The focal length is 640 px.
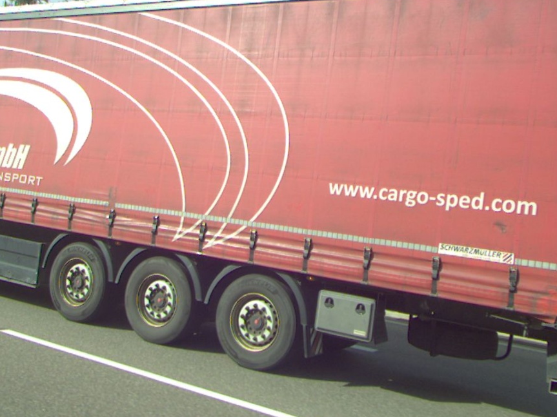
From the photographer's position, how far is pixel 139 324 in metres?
7.37

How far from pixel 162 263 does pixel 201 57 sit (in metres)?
2.33

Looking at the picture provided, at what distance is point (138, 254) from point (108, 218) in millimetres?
562

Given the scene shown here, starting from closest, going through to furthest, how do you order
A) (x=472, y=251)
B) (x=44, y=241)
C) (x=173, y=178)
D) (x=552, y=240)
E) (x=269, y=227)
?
(x=552, y=240) → (x=472, y=251) → (x=269, y=227) → (x=173, y=178) → (x=44, y=241)

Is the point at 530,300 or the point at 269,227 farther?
the point at 269,227

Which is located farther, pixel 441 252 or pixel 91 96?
pixel 91 96

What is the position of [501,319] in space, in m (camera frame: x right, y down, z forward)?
(2.03, 0.98, 5.95)

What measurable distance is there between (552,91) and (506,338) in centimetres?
257

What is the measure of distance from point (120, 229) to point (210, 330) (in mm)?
1661

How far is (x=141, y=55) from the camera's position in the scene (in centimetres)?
762

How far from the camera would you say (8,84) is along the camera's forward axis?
8.70 metres

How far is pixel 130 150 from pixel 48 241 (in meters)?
2.25

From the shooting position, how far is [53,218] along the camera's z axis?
8.06 m

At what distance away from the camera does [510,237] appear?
5.54 metres

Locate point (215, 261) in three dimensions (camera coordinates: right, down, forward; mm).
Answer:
(-751, 614, 7493)

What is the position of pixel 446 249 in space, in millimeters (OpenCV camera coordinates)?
(1485, 360, 5775)

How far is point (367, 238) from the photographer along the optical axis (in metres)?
6.10

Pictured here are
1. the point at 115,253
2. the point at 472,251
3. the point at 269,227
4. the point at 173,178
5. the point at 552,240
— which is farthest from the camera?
the point at 115,253

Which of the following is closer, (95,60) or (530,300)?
(530,300)

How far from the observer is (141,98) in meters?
7.56

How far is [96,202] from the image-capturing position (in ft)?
25.5

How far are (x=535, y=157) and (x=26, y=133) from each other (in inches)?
248

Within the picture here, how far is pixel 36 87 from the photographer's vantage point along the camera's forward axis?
8416 millimetres
